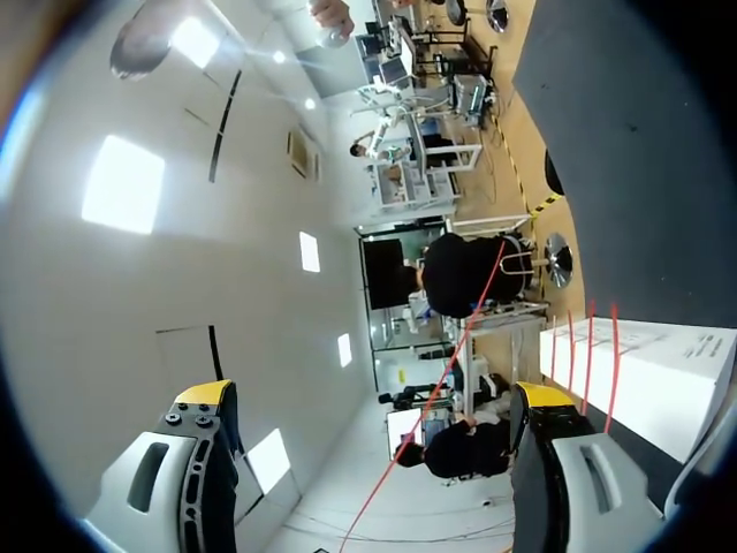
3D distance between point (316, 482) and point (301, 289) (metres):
2.84
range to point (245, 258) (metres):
2.20
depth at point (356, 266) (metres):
6.29
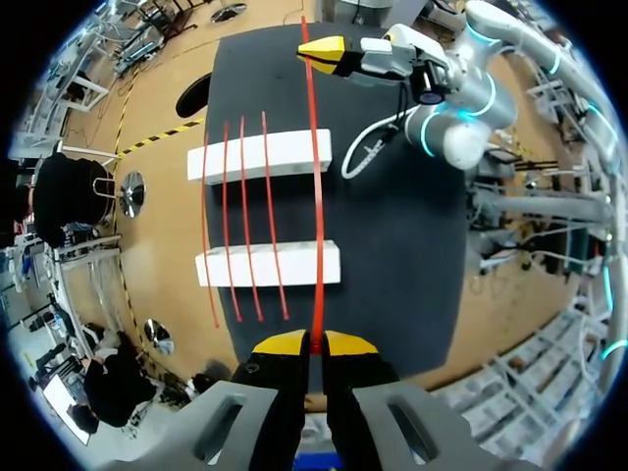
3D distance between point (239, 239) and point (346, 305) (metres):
0.31
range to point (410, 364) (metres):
0.54
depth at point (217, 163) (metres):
0.33
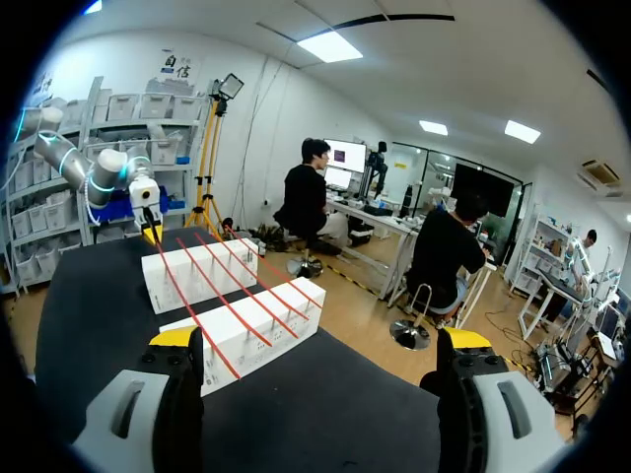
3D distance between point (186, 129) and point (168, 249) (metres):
1.90
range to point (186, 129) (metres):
1.67
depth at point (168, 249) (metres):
0.57
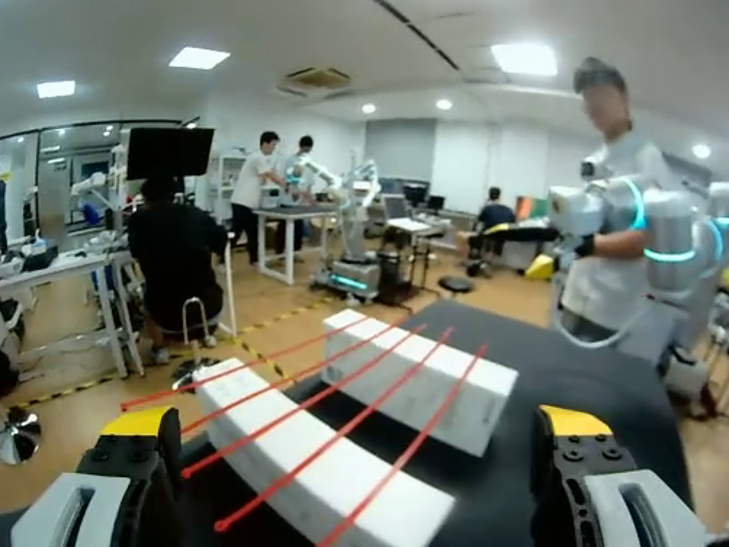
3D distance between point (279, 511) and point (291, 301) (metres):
2.63
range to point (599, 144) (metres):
3.49
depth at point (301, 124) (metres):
5.12
